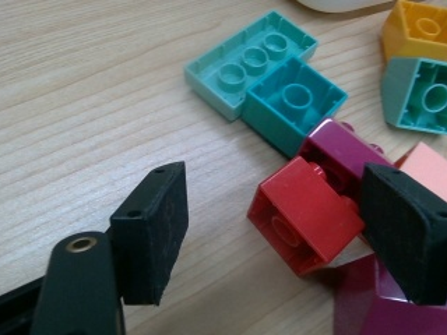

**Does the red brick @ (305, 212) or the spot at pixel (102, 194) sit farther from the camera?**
My answer is the spot at pixel (102, 194).

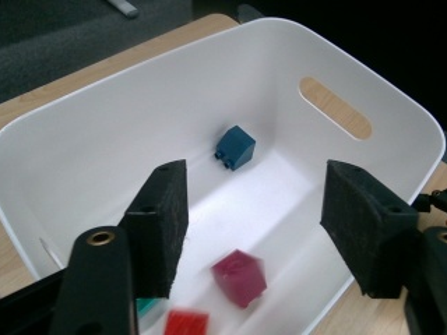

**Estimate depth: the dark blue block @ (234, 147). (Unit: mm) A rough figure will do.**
It's 329 mm away.

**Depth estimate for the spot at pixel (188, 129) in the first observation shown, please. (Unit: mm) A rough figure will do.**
I'd say 140 mm.

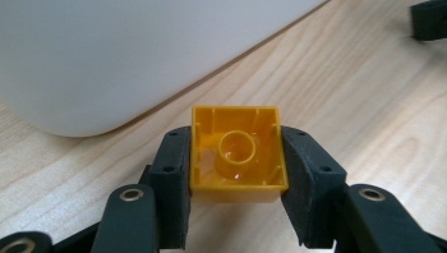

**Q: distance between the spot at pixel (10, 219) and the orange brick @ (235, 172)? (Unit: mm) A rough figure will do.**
Best guess: 95 mm.

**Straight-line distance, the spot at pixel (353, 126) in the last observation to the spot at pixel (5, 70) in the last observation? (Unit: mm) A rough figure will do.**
It comes to 155 mm.

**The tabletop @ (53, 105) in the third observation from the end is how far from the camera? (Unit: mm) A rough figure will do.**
Approximately 141 mm.

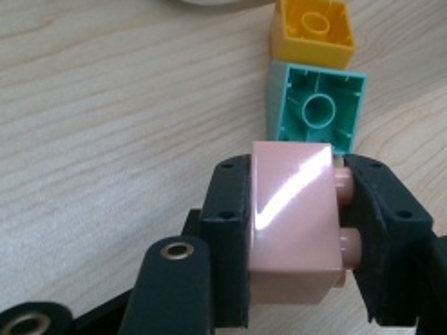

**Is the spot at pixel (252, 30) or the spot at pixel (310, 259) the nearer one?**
The closer one is the spot at pixel (310, 259).

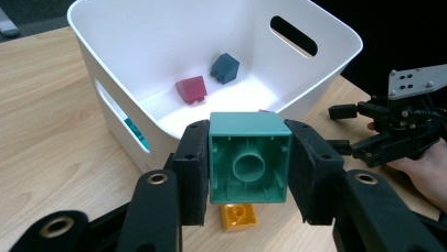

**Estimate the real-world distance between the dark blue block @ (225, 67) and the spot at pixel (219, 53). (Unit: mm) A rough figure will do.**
27 mm or so.

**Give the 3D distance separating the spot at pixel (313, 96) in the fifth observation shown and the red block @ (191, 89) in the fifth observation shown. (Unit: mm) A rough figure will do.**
It comes to 164 mm.

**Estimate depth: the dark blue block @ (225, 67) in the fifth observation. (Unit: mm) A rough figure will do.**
About 369 mm from the camera.

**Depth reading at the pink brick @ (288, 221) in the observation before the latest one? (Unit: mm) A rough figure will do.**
The pink brick @ (288, 221) in the observation before the latest one sits about 89 mm away.

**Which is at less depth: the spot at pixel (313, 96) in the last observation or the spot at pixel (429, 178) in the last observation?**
The spot at pixel (313, 96) in the last observation.

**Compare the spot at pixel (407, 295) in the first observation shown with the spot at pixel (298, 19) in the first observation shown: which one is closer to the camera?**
the spot at pixel (407, 295) in the first observation shown

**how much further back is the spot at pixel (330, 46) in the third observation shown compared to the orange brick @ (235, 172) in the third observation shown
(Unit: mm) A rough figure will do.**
My estimate is 86 mm.

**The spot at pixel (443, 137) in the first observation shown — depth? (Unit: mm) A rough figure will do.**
Estimated at 149 mm.

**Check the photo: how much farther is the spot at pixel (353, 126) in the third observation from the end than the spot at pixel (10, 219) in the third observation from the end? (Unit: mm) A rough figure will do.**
Depth difference is 47 mm.

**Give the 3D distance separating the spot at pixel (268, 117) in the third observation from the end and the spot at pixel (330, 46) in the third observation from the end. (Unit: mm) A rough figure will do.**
103 mm

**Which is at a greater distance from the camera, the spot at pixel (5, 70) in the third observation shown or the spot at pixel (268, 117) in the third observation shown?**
the spot at pixel (268, 117) in the third observation shown

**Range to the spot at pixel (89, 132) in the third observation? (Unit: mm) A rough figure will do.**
It's roughly 116 mm from the lens.

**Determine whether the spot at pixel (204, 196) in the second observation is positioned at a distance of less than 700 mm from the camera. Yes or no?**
Yes.

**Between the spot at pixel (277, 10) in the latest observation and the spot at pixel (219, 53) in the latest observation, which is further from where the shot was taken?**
The spot at pixel (219, 53) in the latest observation is further.

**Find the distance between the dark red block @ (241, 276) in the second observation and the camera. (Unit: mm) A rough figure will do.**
It's roughly 256 mm from the lens.

